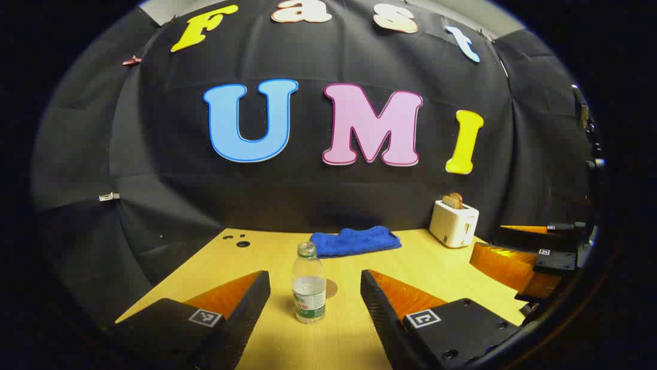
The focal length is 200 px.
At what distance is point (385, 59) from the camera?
536 mm

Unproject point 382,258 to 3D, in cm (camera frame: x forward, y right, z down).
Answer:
(56.2, 17.8, 26.7)

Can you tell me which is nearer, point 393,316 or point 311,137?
point 393,316

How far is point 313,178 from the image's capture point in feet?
2.096

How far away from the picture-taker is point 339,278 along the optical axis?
1.537ft

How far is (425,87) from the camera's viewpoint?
57.3 centimetres

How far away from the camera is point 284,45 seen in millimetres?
501

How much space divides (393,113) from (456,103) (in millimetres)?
330

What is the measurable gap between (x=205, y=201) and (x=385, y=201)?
0.686 m

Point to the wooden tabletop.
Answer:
[335,357]

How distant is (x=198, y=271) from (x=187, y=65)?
87.7 centimetres

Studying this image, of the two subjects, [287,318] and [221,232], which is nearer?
[287,318]

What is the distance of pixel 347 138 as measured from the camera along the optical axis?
23.64 inches

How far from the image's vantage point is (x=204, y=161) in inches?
22.86

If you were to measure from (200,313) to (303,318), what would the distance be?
31.6cm

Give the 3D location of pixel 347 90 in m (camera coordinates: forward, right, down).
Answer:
(0.557, 0.067, -0.347)

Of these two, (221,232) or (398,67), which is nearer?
(398,67)

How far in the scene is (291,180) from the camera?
0.634 m
